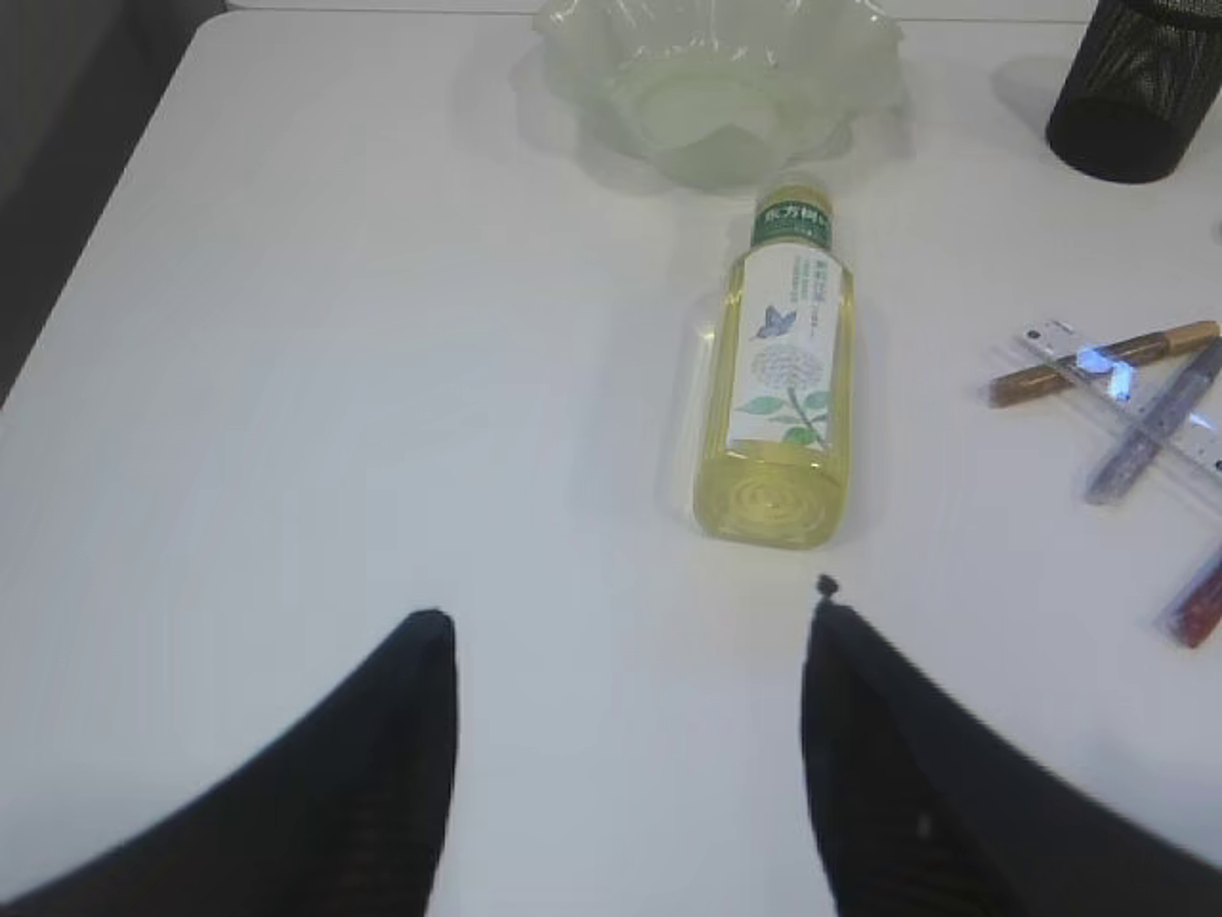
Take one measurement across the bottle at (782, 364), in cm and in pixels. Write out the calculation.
Actual size ≈ 5.9 cm
Opposite edges: (713, 355), (853, 375)
Size in pixels = √((853 − 713)² + (375 − 355)²) = 141 px
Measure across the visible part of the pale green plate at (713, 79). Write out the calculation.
Actual size ≈ 19.7 cm
Opposite edges: (562, 97), (898, 97)
Size in pixels = 898 − 562 = 336 px
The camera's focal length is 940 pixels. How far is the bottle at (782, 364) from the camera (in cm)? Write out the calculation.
Depth = focal length × actual size ÷ size in pixels = 940 × 5.9 ÷ 141 = 39.3 cm
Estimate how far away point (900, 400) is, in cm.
45.4
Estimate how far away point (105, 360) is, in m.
0.46
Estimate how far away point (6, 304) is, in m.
0.65
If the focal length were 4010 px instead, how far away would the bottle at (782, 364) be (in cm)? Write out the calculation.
Depth = focal length × actual size ÷ size in pixels = 4010 × 5.9 ÷ 141 = 167.8 cm
